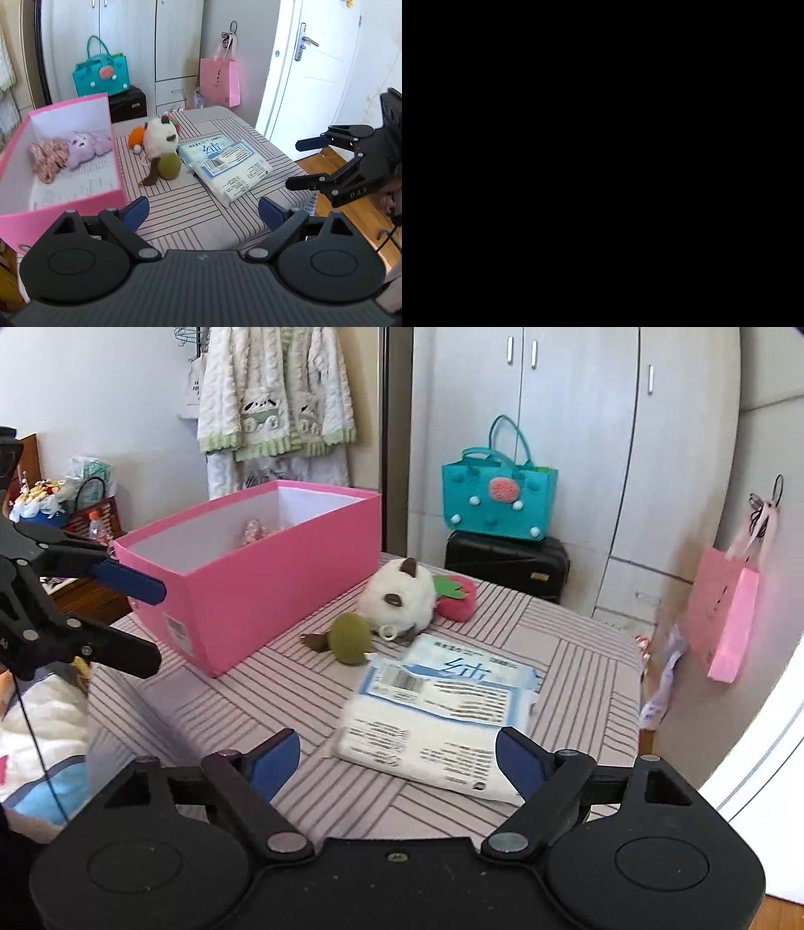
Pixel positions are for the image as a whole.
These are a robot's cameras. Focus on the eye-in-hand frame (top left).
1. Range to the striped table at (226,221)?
27.5 cm
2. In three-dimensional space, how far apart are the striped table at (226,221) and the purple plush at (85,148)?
29.7 cm
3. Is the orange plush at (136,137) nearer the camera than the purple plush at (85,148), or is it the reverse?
the purple plush
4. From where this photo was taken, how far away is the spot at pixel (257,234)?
26.4 cm
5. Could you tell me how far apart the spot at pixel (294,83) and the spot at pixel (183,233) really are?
99.3 cm
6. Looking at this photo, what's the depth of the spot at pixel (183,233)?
25.4 cm
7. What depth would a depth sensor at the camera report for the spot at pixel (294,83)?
90.8 cm
